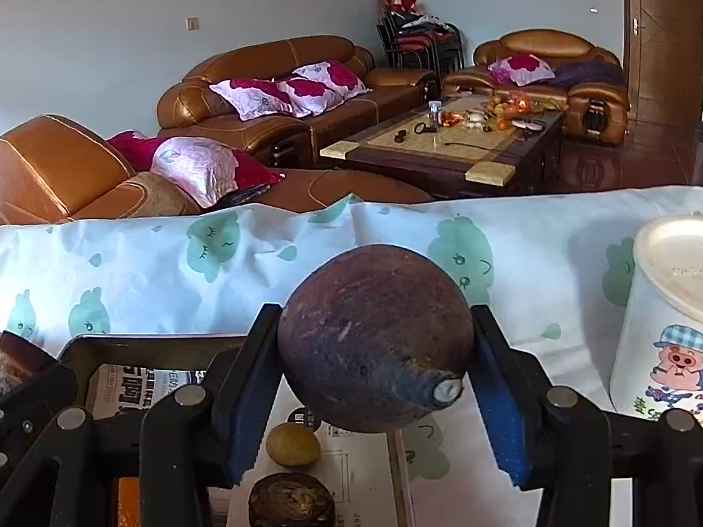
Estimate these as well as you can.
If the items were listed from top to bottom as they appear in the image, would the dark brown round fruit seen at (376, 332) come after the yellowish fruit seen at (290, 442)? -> no
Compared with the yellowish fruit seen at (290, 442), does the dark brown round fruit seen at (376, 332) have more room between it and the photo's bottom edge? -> yes
